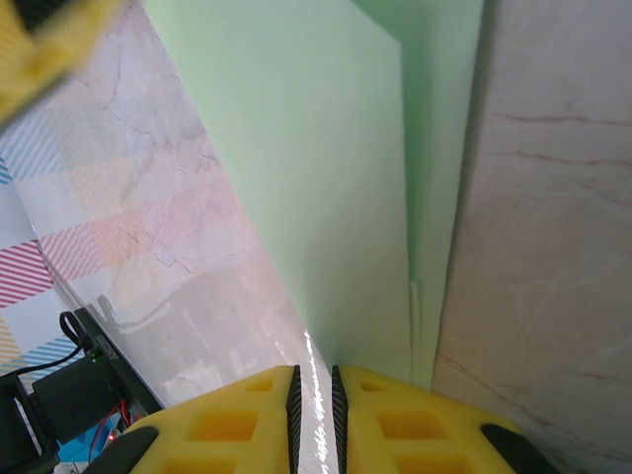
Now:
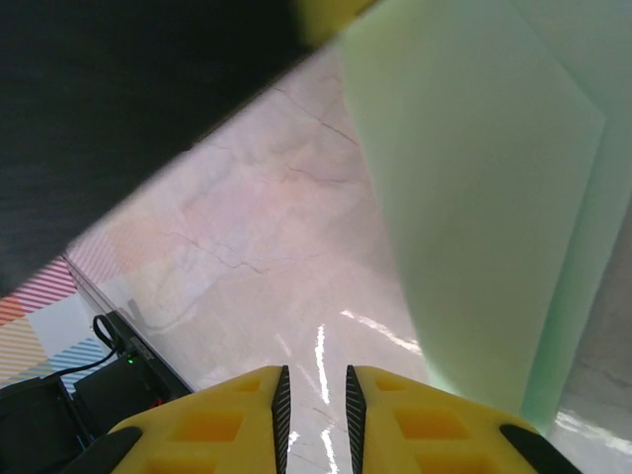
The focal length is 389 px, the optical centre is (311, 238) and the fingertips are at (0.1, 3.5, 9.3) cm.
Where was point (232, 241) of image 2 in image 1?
[164, 237]
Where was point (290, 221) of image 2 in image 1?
[209, 215]
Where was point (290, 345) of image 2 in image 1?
[224, 351]
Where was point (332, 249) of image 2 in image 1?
[248, 247]
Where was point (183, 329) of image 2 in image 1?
[137, 329]
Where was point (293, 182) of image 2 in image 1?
[207, 170]
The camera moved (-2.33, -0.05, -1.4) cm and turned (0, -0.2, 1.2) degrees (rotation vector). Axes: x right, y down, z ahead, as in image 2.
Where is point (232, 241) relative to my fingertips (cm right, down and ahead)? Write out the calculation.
Same point in image 1: (164, 237)
Lens distortion: small
Without the rotation = (164, 237) rotated by (0, 0.2, -1.2) degrees = (166, 240)
Disparity in x = 166 - 232 = -66 px
Pixels from centre = 166 - 311 = -145 px
Depth = (focal length * move right - pixels from centre * move ahead) / disparity = (389 * (-2.33) - (-145) * (-1.4)) / (-66) = (-906.37 - 203) / (-66) = -1109.37 / (-66) = 16.8 cm
Right of the camera = (x - centre x) * depth / focal length = (232 - 311) * 16.8 / 389 = -3.4 cm
Down from the camera = (y - centre y) * depth / focal length = (241 - 238) * 16.8 / 389 = 0.1 cm
Offset = (right, down, depth) - fingertips = (-3.4, 0.1, 16.8) - (0.1, 3.5, 9.3) = (-3.5, -3.4, 7.5) cm
If I closed now, would that point be between the fingertips? no
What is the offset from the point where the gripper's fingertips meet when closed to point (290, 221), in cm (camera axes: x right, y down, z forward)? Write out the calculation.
Same point in image 1: (209, 215)
Lens distortion: small
Without the rotation = (209, 215) rotated by (0, 0.2, -1.2) degrees = (210, 217)
Disparity in x = 210 - 290 = -80 px
Pixels from centre = 210 - 311 = -101 px
Depth = (focal length * move right - pixels from centre * move ahead) / disparity = (389 * (-2.33) - (-101) * (-1.4)) / (-80) = (-906.37 - 141.4) / (-80) = -1047.77 / (-80) = 13.1 cm
Right of the camera = (x - centre x) * depth / focal length = (290 - 311) * 13.1 / 389 = -0.7 cm
Down from the camera = (y - centre y) * depth / focal length = (221 - 238) * 13.1 / 389 = -0.6 cm
Offset = (right, down, depth) - fingertips = (-0.7, -0.6, 13.1) - (0.1, 3.5, 9.3) = (-0.8, -4.1, 3.8) cm
If I closed now, would that point be between the fingertips? no
